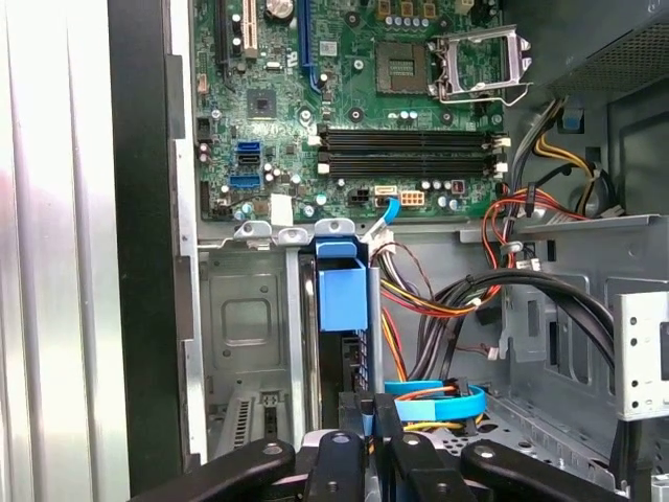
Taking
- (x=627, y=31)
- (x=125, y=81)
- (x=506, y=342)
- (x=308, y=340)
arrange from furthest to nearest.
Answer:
1. (x=506, y=342)
2. (x=627, y=31)
3. (x=308, y=340)
4. (x=125, y=81)

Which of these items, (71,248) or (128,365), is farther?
(71,248)

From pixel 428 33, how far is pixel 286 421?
0.319m

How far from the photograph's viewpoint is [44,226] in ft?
1.001

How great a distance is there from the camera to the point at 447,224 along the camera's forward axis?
1.156 ft

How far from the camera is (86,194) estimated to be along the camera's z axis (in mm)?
309

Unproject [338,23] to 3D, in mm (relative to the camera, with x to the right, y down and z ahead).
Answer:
(3, -185, 328)

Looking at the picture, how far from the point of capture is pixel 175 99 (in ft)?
0.520

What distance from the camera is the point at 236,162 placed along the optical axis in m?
0.313

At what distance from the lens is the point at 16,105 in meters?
0.299

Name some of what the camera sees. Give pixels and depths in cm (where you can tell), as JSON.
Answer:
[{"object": "disk", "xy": [341, 298], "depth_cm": 18.1}, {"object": "blue flat cable", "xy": [433, 403]}]

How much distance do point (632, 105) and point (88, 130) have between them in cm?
44.1

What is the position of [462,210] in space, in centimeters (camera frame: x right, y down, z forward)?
(10.7, -3.8, 34.4)

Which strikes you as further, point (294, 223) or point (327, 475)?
point (294, 223)

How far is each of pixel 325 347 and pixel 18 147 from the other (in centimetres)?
28.3

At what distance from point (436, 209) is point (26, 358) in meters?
0.336

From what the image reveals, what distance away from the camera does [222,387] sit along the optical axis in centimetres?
32.4

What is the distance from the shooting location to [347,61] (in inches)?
12.93
